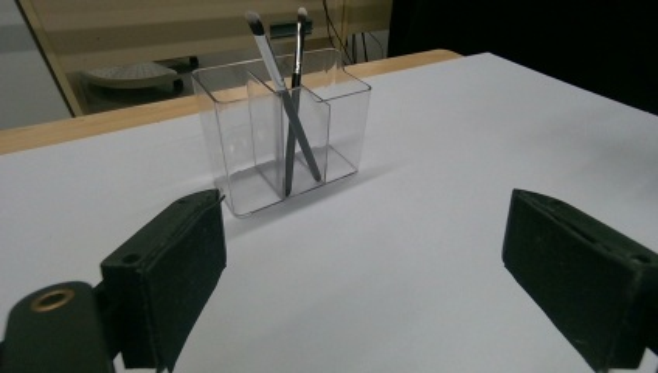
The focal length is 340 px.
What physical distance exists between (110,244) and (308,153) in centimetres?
16.0

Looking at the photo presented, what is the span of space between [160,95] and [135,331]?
6.328 ft

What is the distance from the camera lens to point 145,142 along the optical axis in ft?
1.136

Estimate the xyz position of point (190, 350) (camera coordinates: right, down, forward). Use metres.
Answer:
(-0.079, 0.093, 0.190)

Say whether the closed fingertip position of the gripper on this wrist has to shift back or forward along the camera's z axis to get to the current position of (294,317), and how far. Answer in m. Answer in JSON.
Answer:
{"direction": "forward", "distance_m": 0.095}

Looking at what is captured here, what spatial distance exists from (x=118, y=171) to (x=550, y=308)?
13.35 inches

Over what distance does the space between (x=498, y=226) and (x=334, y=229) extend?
0.140 m

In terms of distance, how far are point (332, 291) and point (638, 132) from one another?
1.507 ft

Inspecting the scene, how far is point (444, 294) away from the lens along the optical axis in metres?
0.229

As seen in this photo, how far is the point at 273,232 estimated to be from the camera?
0.863 ft

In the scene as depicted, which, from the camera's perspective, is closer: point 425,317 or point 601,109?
point 425,317

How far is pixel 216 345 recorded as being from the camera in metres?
0.193

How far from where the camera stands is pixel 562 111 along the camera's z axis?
465mm

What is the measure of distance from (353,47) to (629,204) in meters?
1.720

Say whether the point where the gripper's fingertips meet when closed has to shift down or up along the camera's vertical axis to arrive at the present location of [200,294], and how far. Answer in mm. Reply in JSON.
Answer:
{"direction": "down", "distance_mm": 19}

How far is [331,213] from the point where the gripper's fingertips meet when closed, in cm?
17.1

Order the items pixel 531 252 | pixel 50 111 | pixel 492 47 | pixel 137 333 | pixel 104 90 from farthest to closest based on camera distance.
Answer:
pixel 104 90, pixel 492 47, pixel 50 111, pixel 531 252, pixel 137 333

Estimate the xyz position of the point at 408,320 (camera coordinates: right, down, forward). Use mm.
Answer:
(50, 85, 212)

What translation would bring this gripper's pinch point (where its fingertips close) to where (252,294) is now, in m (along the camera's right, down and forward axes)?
(-0.060, 0.063, 0.106)

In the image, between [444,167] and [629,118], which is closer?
[444,167]

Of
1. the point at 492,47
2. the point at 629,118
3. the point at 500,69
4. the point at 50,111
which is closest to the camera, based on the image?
the point at 629,118

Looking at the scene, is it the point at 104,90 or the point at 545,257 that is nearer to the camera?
the point at 545,257

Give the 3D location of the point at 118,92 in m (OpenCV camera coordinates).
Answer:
(-1.094, -0.487, 1.733)

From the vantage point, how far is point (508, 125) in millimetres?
425

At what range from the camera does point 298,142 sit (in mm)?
258

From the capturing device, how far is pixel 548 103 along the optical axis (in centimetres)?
48.1

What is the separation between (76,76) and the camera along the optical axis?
1.314m
